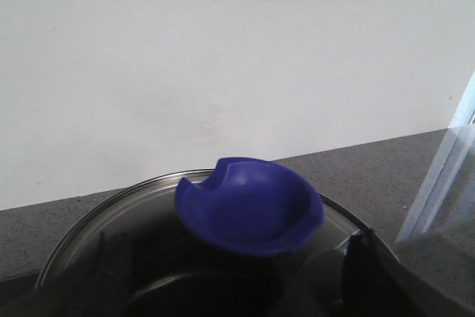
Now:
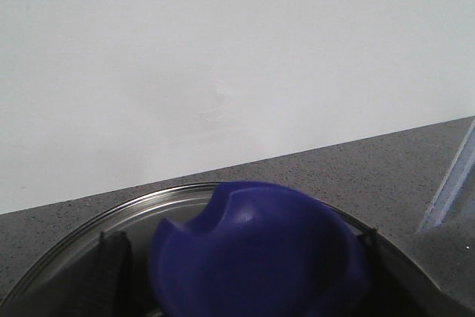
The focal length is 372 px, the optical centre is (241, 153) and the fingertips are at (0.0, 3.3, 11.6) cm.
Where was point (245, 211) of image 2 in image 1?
[240, 178]
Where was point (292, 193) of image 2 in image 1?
[273, 165]
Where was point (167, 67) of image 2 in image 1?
[167, 80]
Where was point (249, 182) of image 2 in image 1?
[242, 158]
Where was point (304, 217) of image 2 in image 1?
[282, 181]
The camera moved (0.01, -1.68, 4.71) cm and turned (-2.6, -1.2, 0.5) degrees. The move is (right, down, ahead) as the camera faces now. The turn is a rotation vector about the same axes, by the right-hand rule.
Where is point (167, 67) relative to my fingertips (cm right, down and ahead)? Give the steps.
Same point in image 1: (167, 80)
Lens distortion: small
With the camera's turn undone = (167, 80) rotated by (2.6, 1.2, -0.5) degrees = (174, 63)
Disparity in x = 174 - 167 = 7 px, too small to triangulate
Depth ≈ 34.9 cm
Right of the camera = (x - centre x) · depth / focal length = (167 - 241) · 34.9 / 372 = -6.9 cm
Down from the camera = (y - centre y) · depth / focal length = (67 - 153) · 34.9 / 372 = -8.1 cm
Offset = (right, down, depth) - fingertips = (-6.9, -8.1, 34.9) - (0.0, 3.3, 11.6) = (-6.9, -11.4, 23.3) cm
Would the fingertips close on that exact spot? no
